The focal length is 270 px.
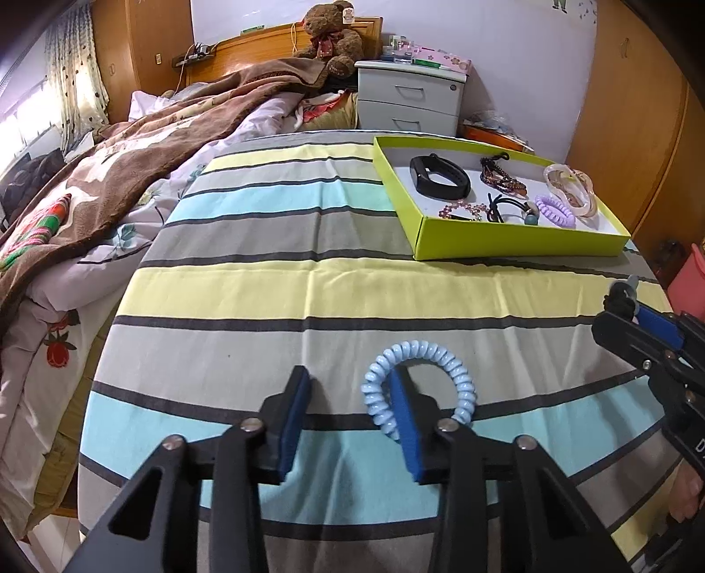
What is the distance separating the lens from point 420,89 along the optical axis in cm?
71.0

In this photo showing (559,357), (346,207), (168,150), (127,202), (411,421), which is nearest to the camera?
(411,421)

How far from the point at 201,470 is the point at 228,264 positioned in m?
0.137

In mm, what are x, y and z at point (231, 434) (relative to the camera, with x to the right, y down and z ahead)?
(-36, 40, 71)

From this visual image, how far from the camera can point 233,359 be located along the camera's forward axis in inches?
5.14

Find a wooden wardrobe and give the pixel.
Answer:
[634, 132]

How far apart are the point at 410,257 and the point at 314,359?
92mm

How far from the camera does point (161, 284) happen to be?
0.529ft

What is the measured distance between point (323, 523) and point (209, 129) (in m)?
0.828

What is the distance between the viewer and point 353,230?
188mm

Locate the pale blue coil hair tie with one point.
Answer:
(418,388)

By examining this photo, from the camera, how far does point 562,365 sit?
125mm

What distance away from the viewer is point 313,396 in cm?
12.0

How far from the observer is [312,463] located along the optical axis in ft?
0.333

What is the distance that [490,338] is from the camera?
0.139 meters

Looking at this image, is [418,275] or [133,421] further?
[418,275]

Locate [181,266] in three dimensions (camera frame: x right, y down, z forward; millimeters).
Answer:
(-122, -27, 170)

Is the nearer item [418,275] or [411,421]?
[411,421]

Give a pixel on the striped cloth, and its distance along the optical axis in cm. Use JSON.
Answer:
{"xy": [246, 291], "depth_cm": 15.7}

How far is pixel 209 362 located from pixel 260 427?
0.071m
